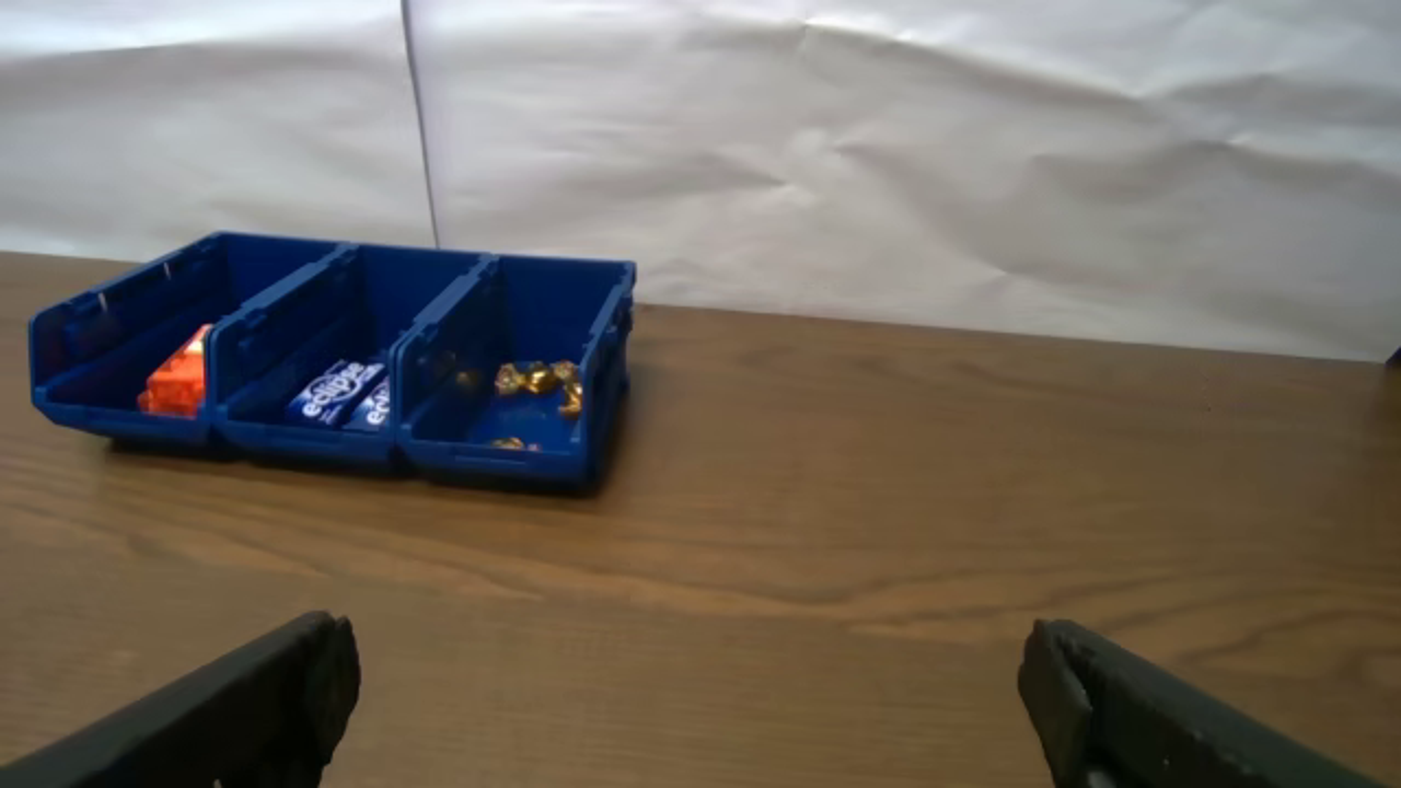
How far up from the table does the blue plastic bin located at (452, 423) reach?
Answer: It's 0.084m tall.
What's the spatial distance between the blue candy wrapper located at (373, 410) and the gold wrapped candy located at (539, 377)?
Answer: About 0.104m, straight-line.
